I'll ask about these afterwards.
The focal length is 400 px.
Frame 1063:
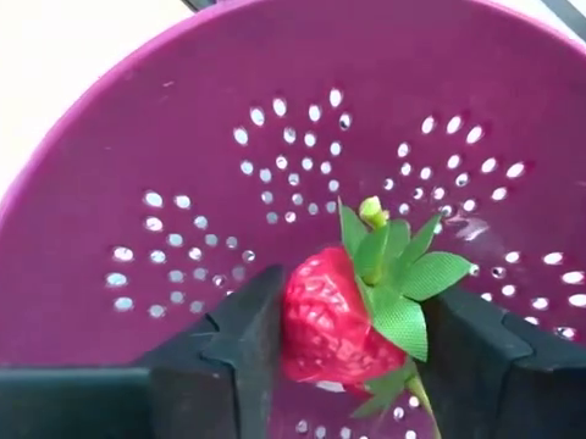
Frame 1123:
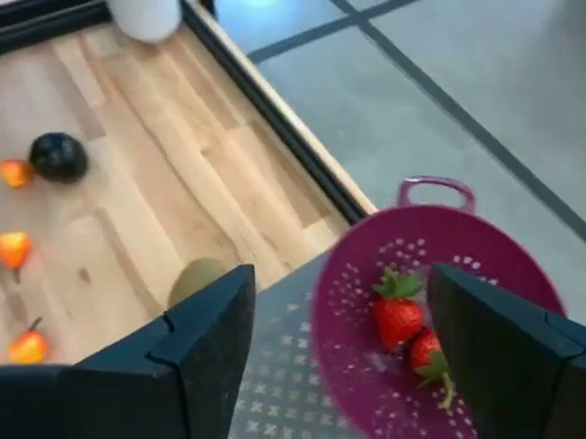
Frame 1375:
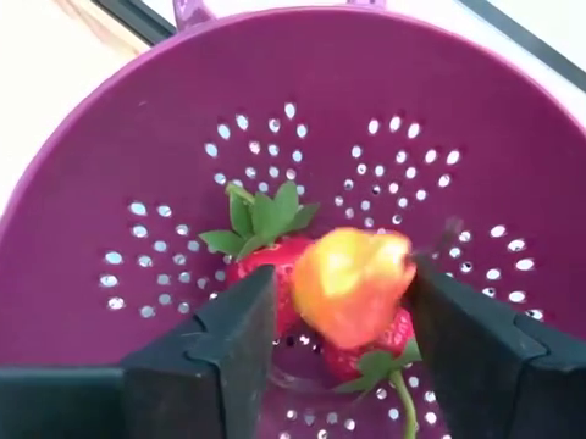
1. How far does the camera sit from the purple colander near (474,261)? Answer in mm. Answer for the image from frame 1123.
272
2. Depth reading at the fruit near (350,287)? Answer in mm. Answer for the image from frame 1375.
104
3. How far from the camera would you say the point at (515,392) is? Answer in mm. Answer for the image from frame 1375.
60
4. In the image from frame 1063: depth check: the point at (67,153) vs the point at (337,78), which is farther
point at (337,78)
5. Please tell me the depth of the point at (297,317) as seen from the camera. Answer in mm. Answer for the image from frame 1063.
93
